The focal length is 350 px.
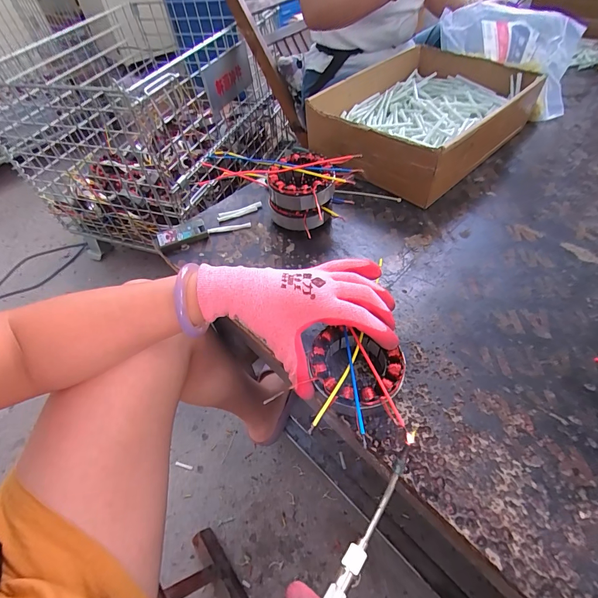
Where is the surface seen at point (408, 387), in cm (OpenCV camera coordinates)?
(10.6, 8.4, 33.8)

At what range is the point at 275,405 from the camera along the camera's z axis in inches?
26.25

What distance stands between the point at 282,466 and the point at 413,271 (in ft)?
2.006

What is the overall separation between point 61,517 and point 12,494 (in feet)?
0.162

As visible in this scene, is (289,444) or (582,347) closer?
(582,347)

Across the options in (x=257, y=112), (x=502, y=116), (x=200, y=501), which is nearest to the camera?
(x=502, y=116)

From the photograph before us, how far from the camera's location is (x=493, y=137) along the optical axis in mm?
513

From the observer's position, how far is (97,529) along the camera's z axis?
329mm

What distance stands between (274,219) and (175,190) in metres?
0.556

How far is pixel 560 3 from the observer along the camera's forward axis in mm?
866

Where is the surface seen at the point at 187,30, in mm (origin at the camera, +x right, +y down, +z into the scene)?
(-470, -1135, 1426)

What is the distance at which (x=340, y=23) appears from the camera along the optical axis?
2.576ft

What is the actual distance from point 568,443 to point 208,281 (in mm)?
335

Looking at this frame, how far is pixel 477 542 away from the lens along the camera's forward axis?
262 mm

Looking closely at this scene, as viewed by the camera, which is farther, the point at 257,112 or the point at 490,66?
the point at 257,112

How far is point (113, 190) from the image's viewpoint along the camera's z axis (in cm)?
104.3

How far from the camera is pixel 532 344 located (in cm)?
35.8

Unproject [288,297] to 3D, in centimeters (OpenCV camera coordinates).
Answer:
(-0.9, -0.2, 30.0)

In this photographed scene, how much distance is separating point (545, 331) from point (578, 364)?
0.135 feet

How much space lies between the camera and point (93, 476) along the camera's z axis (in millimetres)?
334

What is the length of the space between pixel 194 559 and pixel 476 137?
92.3 centimetres

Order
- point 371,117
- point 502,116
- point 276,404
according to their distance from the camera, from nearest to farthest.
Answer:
point 502,116 < point 371,117 < point 276,404

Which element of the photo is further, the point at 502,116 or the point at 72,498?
the point at 502,116
